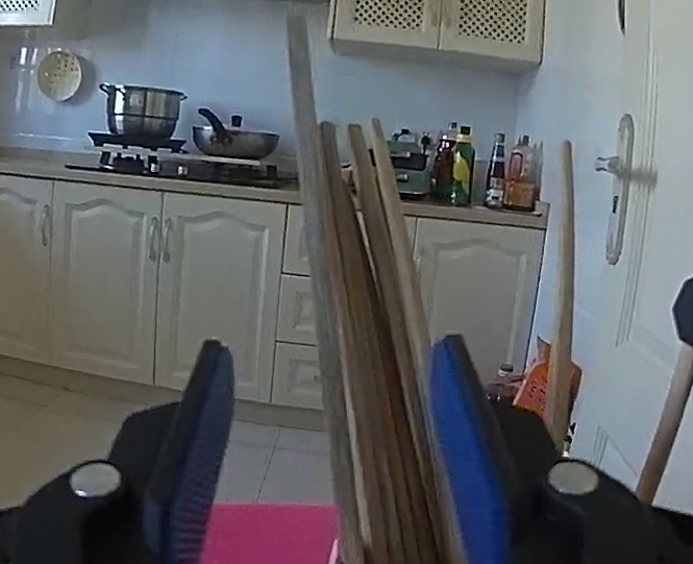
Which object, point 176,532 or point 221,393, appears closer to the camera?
point 176,532

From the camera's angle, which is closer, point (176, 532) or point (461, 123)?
point (176, 532)

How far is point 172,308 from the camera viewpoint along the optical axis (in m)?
2.124

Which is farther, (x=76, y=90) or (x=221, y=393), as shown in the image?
(x=76, y=90)

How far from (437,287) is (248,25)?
1.288 meters

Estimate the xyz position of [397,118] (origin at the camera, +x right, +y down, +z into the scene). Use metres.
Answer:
(0.201, -0.632, 2.437)

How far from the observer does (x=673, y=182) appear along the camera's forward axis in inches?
32.57

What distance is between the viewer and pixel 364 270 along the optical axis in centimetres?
20.1

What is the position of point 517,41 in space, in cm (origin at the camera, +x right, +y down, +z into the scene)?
(62.4, -85.4, 214.4)

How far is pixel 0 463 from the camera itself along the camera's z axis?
1.597 meters

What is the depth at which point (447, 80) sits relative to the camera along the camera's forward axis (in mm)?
2384

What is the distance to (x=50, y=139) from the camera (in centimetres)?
253.2

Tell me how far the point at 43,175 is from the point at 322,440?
132.1 centimetres

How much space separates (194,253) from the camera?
2081mm

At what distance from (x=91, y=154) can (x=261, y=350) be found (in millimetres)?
1026

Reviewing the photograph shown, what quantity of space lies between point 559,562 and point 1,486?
1787 millimetres

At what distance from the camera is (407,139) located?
2451 mm

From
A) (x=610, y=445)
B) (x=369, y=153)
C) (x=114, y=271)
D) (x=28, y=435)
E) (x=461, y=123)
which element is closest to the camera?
(x=369, y=153)

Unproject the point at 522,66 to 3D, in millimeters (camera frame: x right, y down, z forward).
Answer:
(658, -783, 2217)

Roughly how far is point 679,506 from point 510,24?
188.2cm

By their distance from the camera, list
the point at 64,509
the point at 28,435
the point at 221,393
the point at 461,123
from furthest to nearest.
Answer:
the point at 461,123, the point at 28,435, the point at 221,393, the point at 64,509

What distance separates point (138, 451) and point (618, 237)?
1.053m

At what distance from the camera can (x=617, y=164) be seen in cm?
95.0
